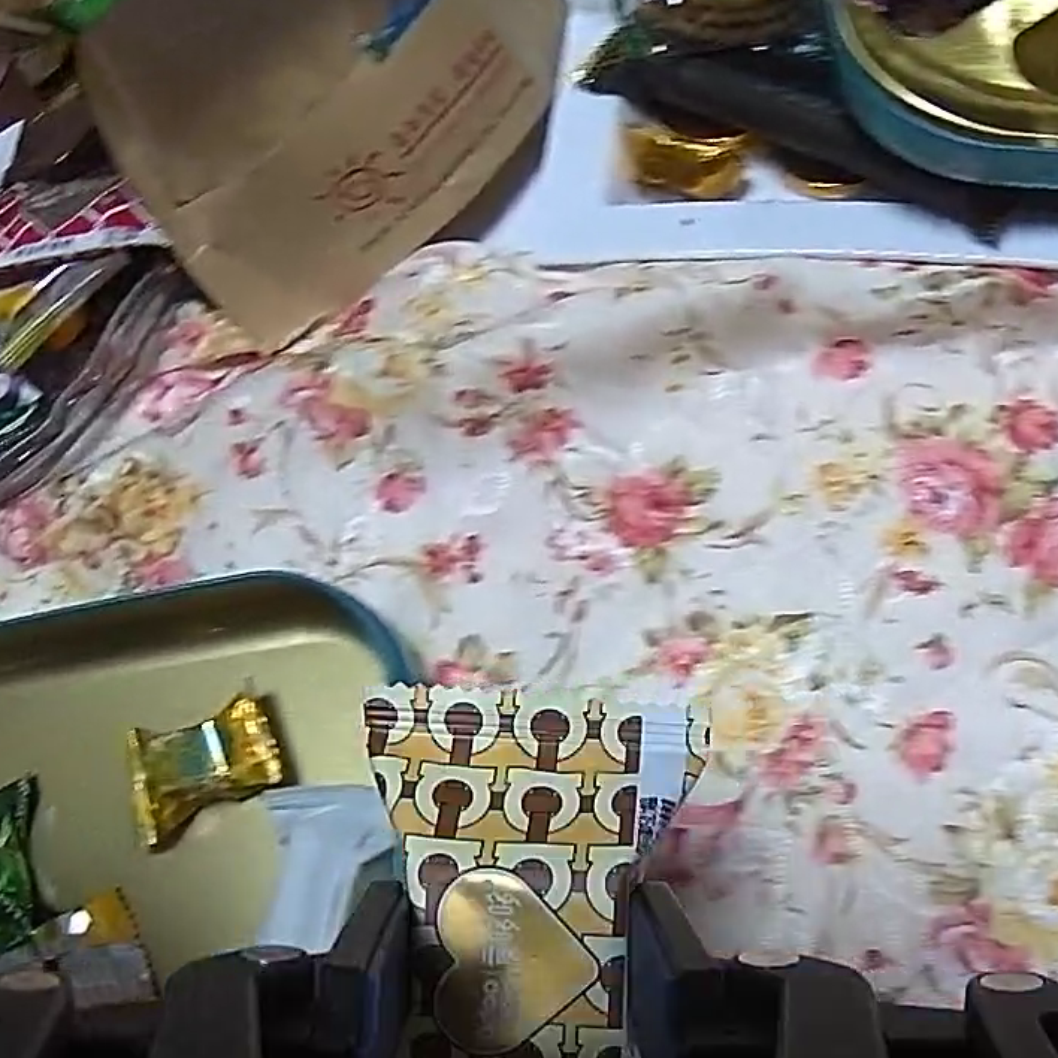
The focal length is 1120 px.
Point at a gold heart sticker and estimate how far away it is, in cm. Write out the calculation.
Position in the image: (517, 969)
Edge pixels: (438, 904), (546, 1024)
Size in pixels = sqrt((546 - 438)^2 + (1024 - 904)^2) = 161 px
Real size: about 2.0 cm
Distance = focal length * real size / size in pixels = 1120 * 2.0 / 161 = 13.9 cm
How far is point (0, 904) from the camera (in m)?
0.285
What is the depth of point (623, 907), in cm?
13.3
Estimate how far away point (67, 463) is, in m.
0.323
